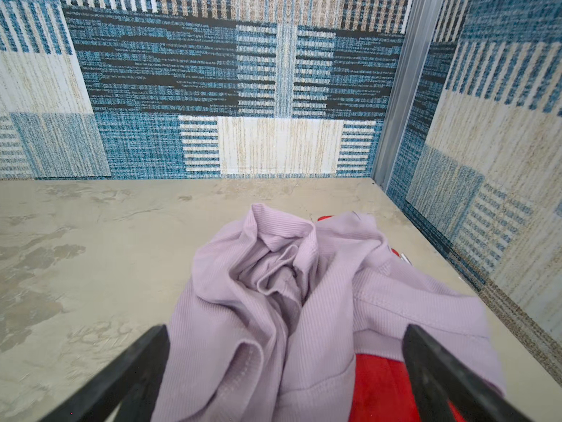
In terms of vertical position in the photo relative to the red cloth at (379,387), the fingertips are further up.
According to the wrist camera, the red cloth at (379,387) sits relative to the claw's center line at 0.063 metres down.
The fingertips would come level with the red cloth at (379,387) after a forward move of 0.018 metres.
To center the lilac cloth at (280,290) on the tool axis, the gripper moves 0.001 metres to the left and 0.029 metres down.
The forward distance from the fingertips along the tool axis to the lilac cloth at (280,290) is 0.055 metres.
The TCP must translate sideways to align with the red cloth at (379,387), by 0.055 metres to the right.
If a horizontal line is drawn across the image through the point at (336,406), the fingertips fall above it.
